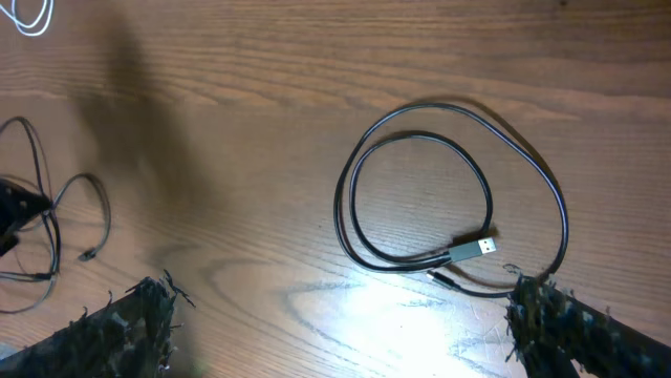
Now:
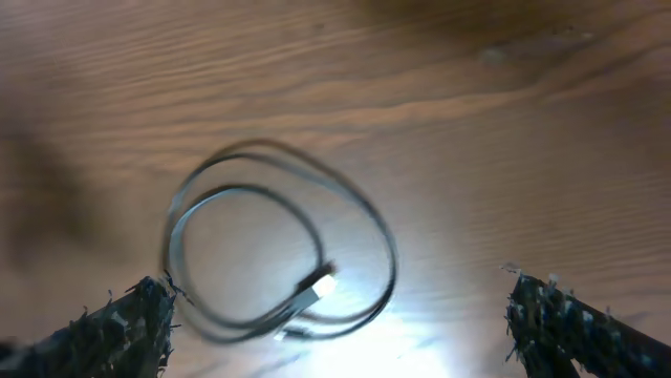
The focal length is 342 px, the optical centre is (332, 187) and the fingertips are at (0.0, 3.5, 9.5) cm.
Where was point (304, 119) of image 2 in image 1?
[516, 88]
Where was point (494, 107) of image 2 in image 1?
out of view
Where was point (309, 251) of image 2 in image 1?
[477, 211]
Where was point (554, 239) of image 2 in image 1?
out of view
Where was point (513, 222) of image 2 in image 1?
out of view
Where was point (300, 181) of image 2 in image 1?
[496, 145]
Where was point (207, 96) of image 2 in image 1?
[427, 47]
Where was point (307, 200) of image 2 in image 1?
[492, 165]
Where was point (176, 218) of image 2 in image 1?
[361, 149]
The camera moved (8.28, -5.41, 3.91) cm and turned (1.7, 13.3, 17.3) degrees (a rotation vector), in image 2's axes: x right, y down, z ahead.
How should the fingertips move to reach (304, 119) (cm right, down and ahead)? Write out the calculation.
In image 1: (516, 88)
Lens distortion: small
Corrected for the turn = (516, 88) rotated by (-1.7, -13.3, -17.3) degrees = (392, 72)
Disparity in x = 392 − 304 = 88 px
Pixels from centre = 392 − 332 = 60 px
Depth = (focal length × move right − pixels from centre × move ahead) / disparity = (342 × 8.28 − 60 × 3.91) / 88 = (2831.76 − 234.6) / 88 = 2597.16 / 88 = 29.5 cm
Right of the camera = (x − centre x) × depth / focal length = (304 − 332) × 29.5 / 342 = -2.4 cm
Down from the camera = (y − centre y) × depth / focal length = (119 − 187) × 29.5 / 342 = -5.9 cm
From the fingertips = (right, down, depth) − fingertips = (-2.4, -5.9, 29.5) − (0.0, 3.5, 9.5) = (-2.4, -9.4, 20.0) cm
Would the fingertips close on that exact spot? no
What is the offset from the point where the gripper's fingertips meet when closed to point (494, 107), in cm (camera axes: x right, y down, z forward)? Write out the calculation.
In image 1: out of view, so can't triangulate
Depth ≈ 27.0 cm
Right of the camera = (x − centre x) × depth / focal length = (494 − 332) × 27.0 / 342 = 12.8 cm
Down from the camera = (y − centre y) × depth / focal length = (107 − 187) × 27.0 / 342 = -6.3 cm
From the fingertips = (right, down, depth) − fingertips = (12.8, -6.3, 27.0) − (0.0, 3.5, 9.5) = (12.8, -9.8, 17.5) cm
Would the fingertips close on that exact spot? no
